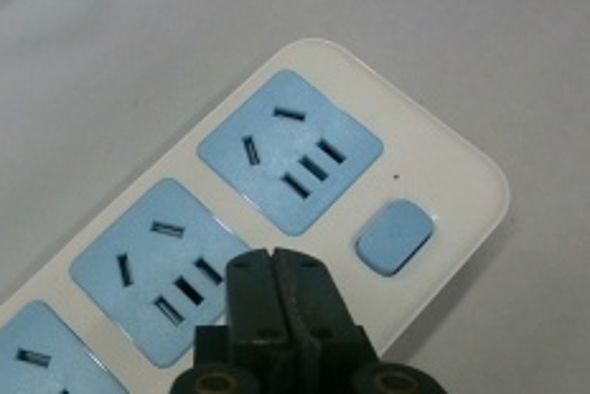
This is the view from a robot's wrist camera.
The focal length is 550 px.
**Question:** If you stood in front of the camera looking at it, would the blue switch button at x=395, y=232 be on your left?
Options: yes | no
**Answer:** yes

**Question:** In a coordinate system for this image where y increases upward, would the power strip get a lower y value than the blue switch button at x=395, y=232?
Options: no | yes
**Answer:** no

